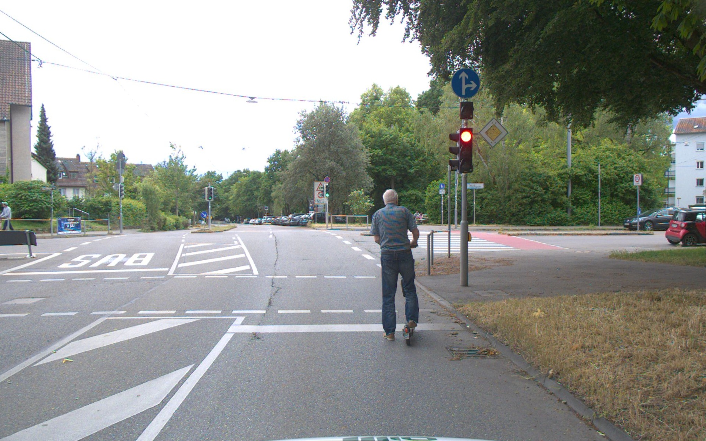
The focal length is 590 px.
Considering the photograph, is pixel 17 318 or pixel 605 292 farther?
pixel 605 292

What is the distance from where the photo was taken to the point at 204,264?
1685cm

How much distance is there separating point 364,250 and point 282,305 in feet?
39.7

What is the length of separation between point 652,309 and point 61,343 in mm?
7033

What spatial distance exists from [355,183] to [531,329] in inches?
1790

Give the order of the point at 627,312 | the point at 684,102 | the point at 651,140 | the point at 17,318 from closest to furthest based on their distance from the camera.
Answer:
the point at 627,312, the point at 17,318, the point at 684,102, the point at 651,140

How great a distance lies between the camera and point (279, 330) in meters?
7.89

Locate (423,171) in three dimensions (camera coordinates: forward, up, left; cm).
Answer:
(6260, 462, -682)

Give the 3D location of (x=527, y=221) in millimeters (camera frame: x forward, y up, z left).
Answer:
(42434, -310, -12037)

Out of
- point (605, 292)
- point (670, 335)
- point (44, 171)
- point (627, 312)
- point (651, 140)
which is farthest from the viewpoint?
point (44, 171)

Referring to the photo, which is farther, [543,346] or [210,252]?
[210,252]

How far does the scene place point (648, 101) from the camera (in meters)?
17.3

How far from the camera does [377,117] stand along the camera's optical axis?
70.2 m

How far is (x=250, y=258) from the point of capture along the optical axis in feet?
60.6

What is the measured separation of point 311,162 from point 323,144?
5.19 metres

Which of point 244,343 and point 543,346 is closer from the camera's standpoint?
point 543,346

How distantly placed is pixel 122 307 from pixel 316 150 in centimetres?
4382

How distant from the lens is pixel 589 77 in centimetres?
1585

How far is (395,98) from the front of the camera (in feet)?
259

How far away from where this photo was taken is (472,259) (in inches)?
730

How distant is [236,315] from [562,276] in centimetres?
773

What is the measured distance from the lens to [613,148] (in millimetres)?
45425

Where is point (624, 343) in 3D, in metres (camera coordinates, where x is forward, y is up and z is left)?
(5.80, -1.18, -2.60)
